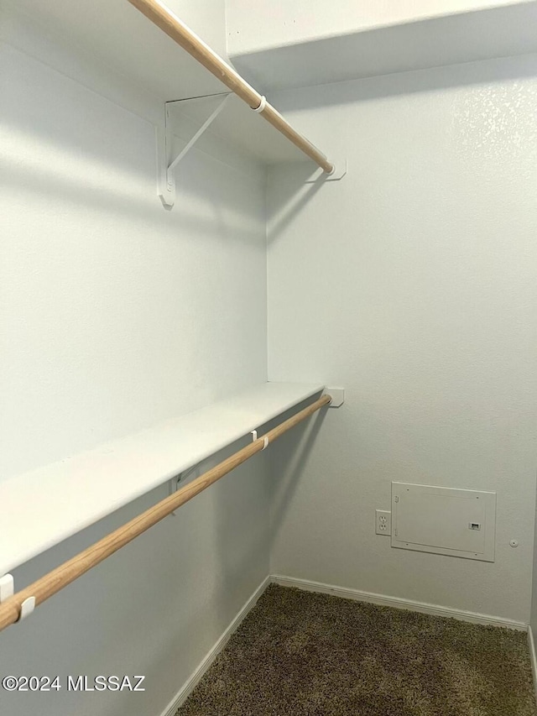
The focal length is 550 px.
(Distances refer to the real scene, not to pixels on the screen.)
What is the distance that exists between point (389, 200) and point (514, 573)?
1523 mm

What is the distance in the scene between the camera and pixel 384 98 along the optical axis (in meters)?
2.11

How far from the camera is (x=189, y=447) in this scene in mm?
1303

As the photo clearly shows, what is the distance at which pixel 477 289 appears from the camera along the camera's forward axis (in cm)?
205

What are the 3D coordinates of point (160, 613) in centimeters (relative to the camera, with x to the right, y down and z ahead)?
(-32, 76, 163)

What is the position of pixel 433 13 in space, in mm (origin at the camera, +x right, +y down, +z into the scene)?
(508, -1063, 1683)

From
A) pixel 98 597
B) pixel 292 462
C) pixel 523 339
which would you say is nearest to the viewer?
pixel 98 597

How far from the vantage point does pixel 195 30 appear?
5.66 ft

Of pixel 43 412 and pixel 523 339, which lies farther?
pixel 523 339

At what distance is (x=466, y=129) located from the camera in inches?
79.3

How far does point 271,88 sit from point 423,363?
126 cm

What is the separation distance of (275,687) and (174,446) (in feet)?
3.33

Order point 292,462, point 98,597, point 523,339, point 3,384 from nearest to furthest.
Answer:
1. point 3,384
2. point 98,597
3. point 523,339
4. point 292,462

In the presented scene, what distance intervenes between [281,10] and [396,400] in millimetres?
1466

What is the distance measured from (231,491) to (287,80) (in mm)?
1606

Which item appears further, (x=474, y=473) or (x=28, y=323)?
(x=474, y=473)

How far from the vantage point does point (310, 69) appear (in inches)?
80.1

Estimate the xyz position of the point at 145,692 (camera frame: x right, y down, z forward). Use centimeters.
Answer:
(-35, 95, 155)

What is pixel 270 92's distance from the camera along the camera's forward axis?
7.37 ft

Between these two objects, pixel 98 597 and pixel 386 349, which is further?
pixel 386 349

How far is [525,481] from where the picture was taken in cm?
206

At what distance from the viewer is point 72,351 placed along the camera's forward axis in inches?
49.5

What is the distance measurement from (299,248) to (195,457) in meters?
1.31
